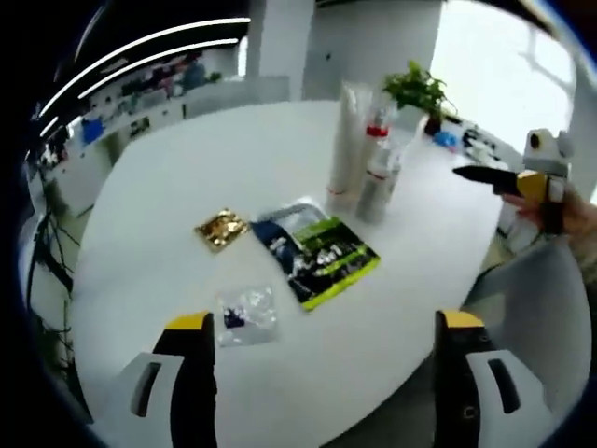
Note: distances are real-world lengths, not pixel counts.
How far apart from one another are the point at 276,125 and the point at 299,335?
642 mm

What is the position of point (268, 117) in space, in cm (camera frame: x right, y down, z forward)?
(-19.9, -45.1, 68.5)

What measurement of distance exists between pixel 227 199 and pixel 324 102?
106.8 centimetres

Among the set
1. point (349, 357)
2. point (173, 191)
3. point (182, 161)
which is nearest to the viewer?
point (349, 357)

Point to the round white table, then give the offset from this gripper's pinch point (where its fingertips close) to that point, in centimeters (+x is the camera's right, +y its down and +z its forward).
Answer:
(187, 177), offset (-27.5, -16.1, 21.9)

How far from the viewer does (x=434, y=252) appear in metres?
0.27

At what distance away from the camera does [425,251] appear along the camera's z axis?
26.7 cm

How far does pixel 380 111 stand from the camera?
0.23 meters

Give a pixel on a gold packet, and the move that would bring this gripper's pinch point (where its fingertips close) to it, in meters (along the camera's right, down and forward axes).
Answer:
(222,228), offset (-0.132, -0.053, 0.134)

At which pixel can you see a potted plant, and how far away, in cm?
[418,91], 67.7 cm

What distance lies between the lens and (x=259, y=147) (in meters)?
0.46

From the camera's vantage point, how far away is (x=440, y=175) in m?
0.48

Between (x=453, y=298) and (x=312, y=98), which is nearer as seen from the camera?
(x=453, y=298)

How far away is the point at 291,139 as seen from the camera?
1.665ft

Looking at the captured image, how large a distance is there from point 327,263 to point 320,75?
132.25 inches

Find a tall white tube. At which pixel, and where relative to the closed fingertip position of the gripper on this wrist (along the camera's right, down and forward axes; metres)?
[347,139], offset (0.039, -0.161, 0.100)

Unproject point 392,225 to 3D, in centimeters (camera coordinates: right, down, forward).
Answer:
(11.8, -0.7, 29.9)

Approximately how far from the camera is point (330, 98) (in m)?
2.60

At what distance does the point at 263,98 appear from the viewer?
1518mm

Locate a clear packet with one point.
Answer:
[246,312]

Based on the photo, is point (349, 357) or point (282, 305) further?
point (282, 305)

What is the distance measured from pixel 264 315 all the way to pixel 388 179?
22.3 cm
